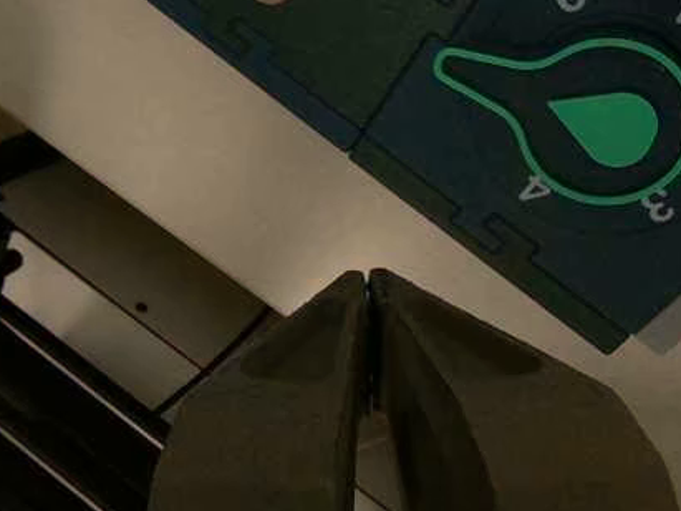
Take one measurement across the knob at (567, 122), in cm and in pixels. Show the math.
Real span ≈ 3.7 cm
Endpoints: (567, 47), (567, 196)
Apparent span = 196 − 47 = 149 px
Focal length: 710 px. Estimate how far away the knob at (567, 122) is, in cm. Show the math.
Depth = focal length × real span ÷ apparent span = 710 × 3.7 ÷ 149 = 17.6 cm
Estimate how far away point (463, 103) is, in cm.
20.1
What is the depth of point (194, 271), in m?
0.569
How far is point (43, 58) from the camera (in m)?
0.365
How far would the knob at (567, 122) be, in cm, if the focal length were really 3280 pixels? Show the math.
Depth = focal length × real span ÷ apparent span = 3280 × 3.7 ÷ 149 = 81.4 cm
